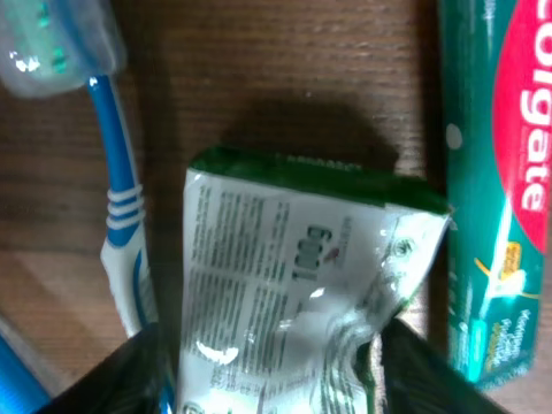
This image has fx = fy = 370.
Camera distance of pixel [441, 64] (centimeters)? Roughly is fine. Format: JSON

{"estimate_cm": 8}

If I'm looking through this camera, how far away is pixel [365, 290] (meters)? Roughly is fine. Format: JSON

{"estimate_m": 0.08}

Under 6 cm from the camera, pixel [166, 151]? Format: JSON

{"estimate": false}

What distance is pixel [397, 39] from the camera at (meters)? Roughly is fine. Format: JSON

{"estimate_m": 0.09}

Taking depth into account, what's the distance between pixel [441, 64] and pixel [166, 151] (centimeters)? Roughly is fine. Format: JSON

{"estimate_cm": 7}

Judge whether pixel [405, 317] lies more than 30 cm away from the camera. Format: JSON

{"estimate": false}

